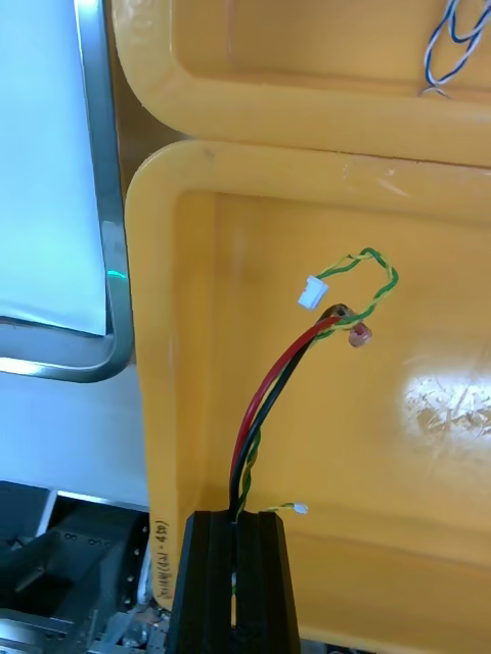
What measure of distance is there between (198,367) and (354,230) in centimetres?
11.0

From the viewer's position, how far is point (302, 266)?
0.202m

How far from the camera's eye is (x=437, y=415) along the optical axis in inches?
9.35

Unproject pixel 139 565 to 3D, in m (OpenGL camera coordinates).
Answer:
(-0.140, -0.346, -0.578)

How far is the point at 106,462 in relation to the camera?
31.3cm

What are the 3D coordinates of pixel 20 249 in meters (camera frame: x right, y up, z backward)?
(-0.117, 0.042, -0.218)

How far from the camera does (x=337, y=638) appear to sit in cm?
26.3

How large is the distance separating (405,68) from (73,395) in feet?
0.865

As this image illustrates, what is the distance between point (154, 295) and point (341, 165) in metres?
0.076

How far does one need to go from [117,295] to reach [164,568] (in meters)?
0.174

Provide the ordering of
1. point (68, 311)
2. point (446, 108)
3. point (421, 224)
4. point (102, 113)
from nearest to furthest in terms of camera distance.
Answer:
point (446, 108)
point (102, 113)
point (421, 224)
point (68, 311)

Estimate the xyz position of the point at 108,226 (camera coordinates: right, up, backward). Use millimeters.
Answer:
(-55, 43, -174)

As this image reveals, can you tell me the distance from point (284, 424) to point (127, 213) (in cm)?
17.4

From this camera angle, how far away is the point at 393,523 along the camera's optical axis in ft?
0.964

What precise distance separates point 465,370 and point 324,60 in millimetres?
169

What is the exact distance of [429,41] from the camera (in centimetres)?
14.9

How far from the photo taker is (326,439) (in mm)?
260

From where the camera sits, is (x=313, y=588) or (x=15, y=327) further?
(x=313, y=588)

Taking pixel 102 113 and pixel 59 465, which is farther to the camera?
pixel 59 465

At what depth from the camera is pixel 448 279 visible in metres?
0.195

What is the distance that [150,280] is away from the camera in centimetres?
14.4

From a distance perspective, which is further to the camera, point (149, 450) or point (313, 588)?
point (313, 588)

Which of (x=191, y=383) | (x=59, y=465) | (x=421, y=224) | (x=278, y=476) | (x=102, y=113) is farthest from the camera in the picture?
(x=59, y=465)
